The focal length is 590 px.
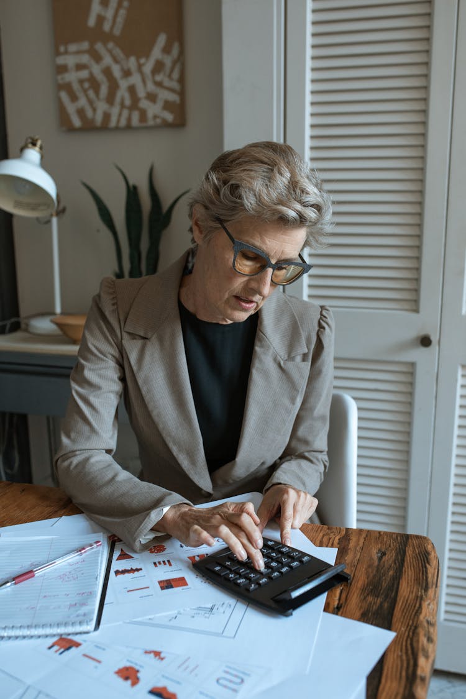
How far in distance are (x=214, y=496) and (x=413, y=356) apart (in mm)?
893

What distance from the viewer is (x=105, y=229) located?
2.60 metres

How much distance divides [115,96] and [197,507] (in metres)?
1.96

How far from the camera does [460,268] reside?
1.84 meters

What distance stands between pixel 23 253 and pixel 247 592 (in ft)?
7.54

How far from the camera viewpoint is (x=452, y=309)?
1.86 metres

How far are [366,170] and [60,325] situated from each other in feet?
4.13

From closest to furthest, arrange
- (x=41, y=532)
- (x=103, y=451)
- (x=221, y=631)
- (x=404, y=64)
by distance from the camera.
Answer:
(x=221, y=631), (x=41, y=532), (x=103, y=451), (x=404, y=64)

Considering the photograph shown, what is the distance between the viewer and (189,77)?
234 centimetres

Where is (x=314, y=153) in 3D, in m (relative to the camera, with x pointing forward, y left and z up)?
(1.94, -0.27, 0.65)

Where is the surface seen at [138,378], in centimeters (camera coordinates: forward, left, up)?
(132, 21, -6)

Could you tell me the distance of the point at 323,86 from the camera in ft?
6.17

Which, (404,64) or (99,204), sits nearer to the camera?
(404,64)

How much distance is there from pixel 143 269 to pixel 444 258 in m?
1.23

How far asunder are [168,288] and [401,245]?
88 cm

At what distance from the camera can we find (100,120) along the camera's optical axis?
248 cm

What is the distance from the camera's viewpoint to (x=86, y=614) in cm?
79

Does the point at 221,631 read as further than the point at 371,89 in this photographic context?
No

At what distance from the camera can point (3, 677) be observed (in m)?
0.69

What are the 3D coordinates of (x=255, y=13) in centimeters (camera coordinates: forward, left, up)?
(185, -7, 105)

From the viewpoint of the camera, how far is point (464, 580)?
6.57 feet

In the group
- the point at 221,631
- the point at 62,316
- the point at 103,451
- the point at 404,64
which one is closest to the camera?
the point at 221,631

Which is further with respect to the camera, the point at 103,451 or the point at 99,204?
the point at 99,204
